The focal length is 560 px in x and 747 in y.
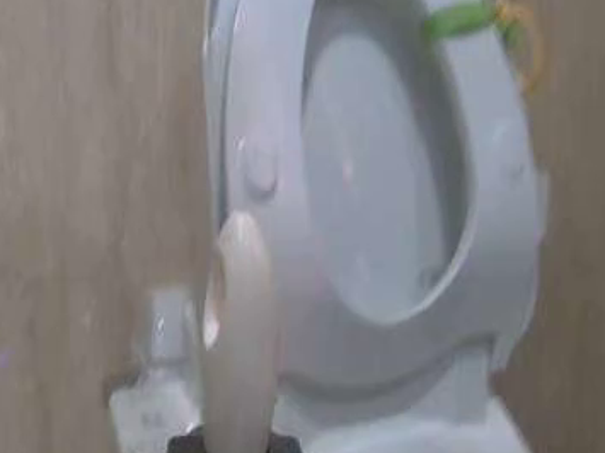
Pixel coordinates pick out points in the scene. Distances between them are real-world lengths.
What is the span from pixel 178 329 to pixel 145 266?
9.8cm

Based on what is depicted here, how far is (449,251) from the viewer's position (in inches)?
26.37

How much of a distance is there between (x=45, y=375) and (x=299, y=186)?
1.285ft

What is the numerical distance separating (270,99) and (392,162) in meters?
0.20

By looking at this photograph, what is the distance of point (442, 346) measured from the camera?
65.5cm

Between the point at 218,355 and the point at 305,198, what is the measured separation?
37.8 cm

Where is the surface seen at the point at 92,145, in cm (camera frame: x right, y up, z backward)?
(-27.8, 8.1, -70.7)

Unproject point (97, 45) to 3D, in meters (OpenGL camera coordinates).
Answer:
(-0.270, 0.180, -0.711)

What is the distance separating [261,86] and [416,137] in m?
0.23

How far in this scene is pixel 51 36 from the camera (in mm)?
683

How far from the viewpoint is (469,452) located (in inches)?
26.87

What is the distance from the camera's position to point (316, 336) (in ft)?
1.88

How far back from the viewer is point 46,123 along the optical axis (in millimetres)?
677

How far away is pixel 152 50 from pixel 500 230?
47.0 cm

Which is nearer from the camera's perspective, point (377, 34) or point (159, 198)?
point (377, 34)

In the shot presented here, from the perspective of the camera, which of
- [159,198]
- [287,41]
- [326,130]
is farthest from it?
[159,198]

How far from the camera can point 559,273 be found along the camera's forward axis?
1.01 meters

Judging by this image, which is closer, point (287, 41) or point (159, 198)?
point (287, 41)

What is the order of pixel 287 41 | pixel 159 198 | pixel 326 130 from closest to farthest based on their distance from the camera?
pixel 287 41 → pixel 326 130 → pixel 159 198

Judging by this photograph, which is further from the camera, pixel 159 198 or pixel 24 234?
pixel 159 198

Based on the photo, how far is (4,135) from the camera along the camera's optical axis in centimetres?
65.3

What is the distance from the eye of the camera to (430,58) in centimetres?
66.7

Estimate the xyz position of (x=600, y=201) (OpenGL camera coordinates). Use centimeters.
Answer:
(46.0, 2.6, -95.4)
